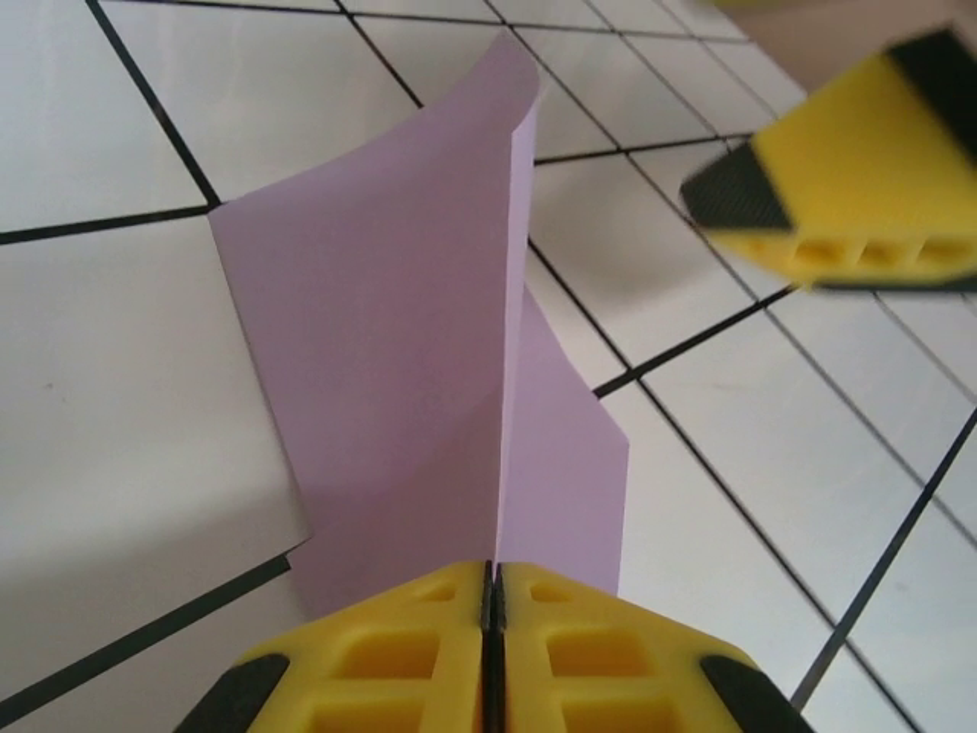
the paper at (374,266) L-R distance from jaws: Left 36 millimeters.
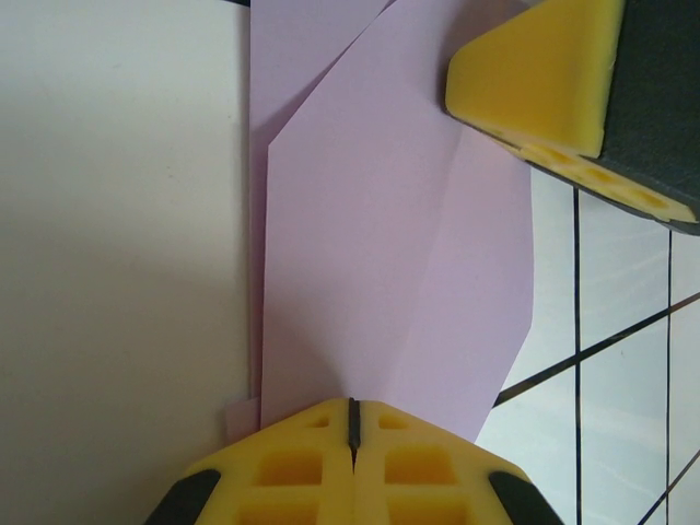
the paper at (399,248) L-R distance from jaws: Right 11 millimeters.
